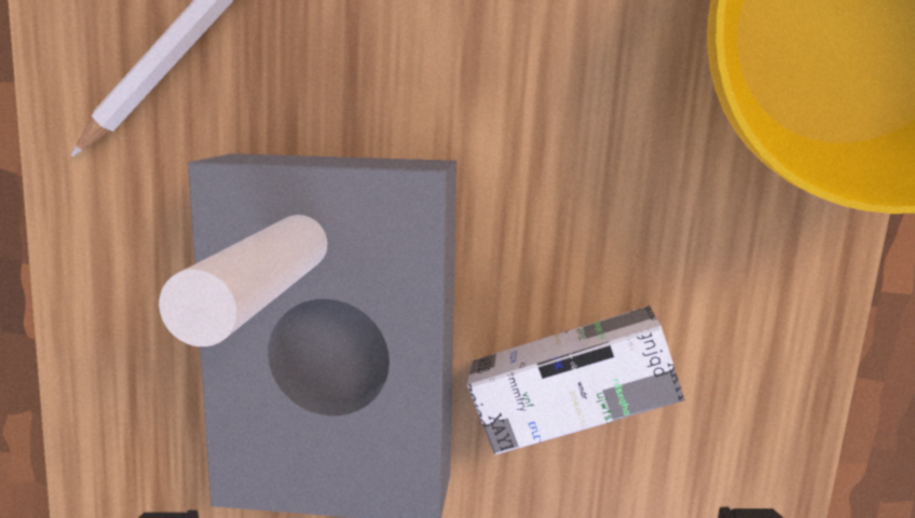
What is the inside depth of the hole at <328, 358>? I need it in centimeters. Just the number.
1.2

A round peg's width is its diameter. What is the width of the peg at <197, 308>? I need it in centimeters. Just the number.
1.5

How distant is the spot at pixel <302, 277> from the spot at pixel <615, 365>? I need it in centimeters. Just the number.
8.8

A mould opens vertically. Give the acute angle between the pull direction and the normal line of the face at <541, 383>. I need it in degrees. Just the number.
0

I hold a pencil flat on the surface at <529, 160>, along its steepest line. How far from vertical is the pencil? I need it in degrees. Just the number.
90

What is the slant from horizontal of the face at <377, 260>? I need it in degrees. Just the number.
0

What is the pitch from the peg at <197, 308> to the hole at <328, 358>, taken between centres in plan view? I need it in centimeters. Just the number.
3.3

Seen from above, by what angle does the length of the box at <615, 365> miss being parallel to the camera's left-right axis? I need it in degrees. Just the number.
20

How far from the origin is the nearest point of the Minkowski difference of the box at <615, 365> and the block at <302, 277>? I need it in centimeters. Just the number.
0.6

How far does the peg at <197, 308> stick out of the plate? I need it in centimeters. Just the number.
5.9

